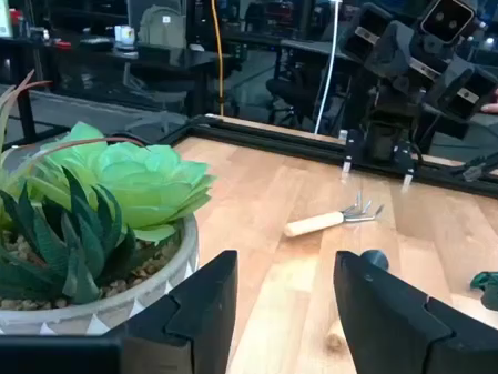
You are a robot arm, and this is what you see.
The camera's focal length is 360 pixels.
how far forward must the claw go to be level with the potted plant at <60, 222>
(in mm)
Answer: 39
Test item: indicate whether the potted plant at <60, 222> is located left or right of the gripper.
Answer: left
